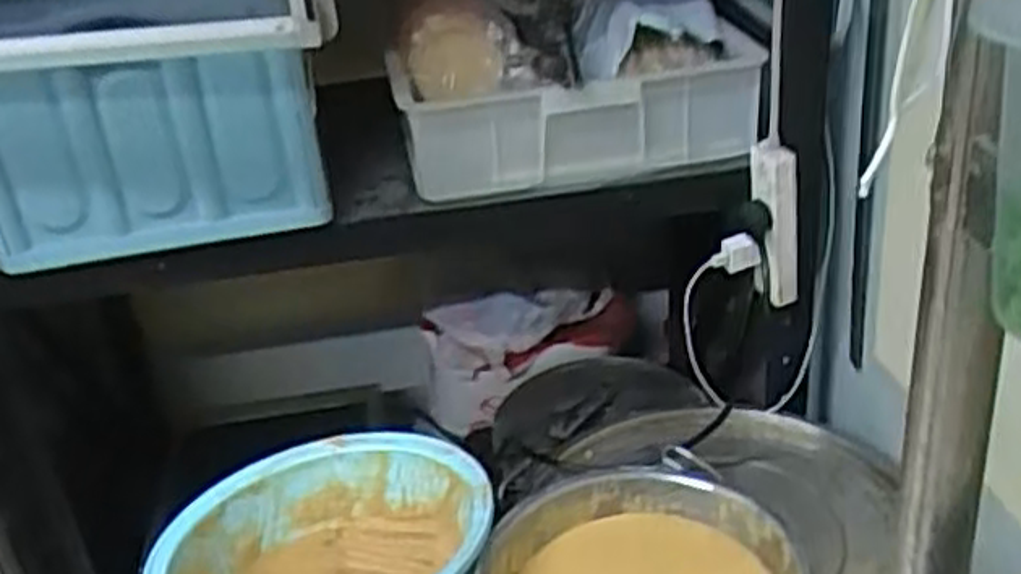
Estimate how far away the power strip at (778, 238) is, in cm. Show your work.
Endpoints: (771, 139), (775, 307)
Physical size ≈ 19.4 cm
Apparent size = √((775 − 771)² + (307 − 139)²) = 168 px
Focal length ≈ 1070 px
Depth = focal length × physical size ÷ apparent size = 1070 × 19.4 ÷ 168 = 123.6 cm
